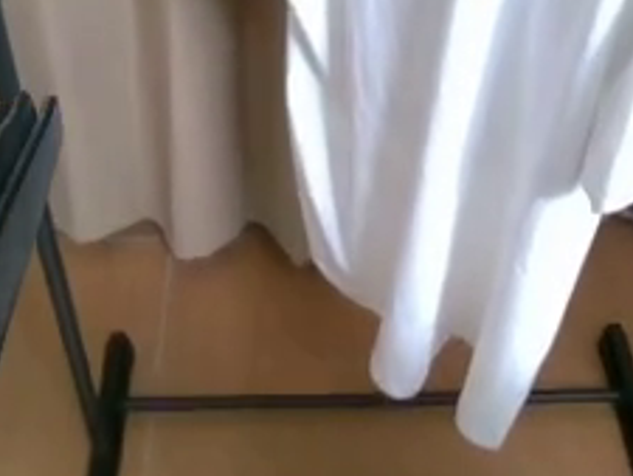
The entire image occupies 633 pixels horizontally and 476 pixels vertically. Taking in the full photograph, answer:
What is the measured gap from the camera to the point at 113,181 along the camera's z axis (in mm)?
1489

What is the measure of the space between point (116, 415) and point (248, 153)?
44.4cm

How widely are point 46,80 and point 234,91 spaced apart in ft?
0.877

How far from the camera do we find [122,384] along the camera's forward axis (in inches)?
54.88

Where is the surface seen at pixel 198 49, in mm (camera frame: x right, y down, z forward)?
(-163, -264, 1260)

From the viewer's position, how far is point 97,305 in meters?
1.530

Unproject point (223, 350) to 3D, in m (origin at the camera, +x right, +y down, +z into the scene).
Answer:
(-0.146, 0.172, 1.475)

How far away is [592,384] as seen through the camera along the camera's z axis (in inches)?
54.73

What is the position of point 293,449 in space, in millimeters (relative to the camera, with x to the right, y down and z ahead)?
(-31, 290, 1317)

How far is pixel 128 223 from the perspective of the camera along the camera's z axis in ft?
5.147

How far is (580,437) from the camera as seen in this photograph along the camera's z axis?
133.1cm

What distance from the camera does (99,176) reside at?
147.4 cm

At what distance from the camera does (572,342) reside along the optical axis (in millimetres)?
1437

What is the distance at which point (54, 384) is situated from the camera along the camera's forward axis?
1396 millimetres
